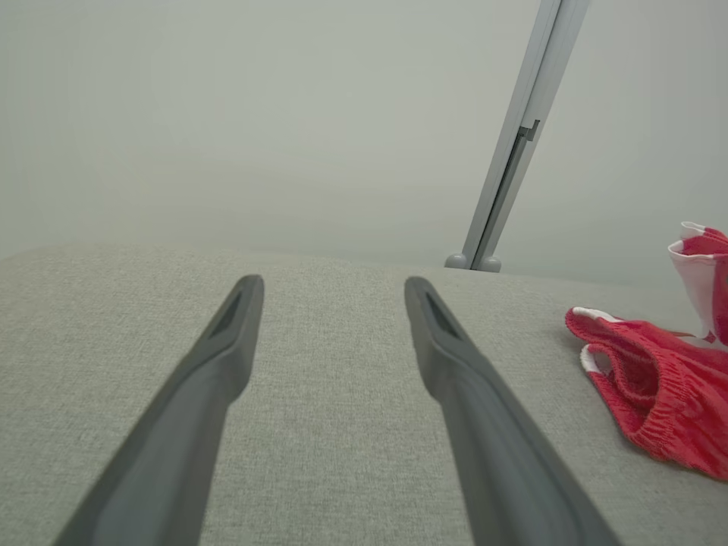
depth of the surface at column 416, row 241: 73 cm
distance camera to the surface at column 191, row 155: 62 cm
depth of the surface at column 575, row 150: 64 cm
the surface at column 34, row 394 depth from viewpoint: 22 cm
lens-to-surface at column 349, row 503 distance: 19 cm
